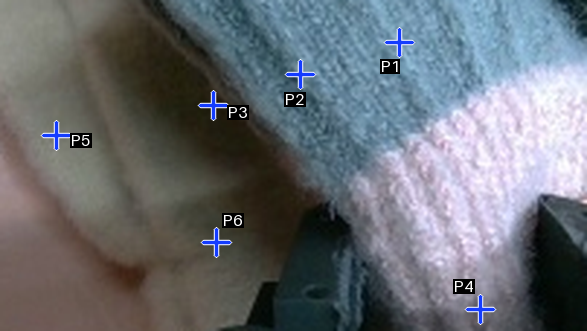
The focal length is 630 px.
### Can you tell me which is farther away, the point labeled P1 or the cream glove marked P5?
the cream glove marked P5

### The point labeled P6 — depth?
roughly 149 millimeters

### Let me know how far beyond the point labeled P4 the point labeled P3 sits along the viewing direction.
roughly 67 millimeters

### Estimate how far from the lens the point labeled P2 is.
roughly 84 millimeters

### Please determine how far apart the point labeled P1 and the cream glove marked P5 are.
roughly 94 millimeters

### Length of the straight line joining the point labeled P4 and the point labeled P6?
roughly 77 millimeters

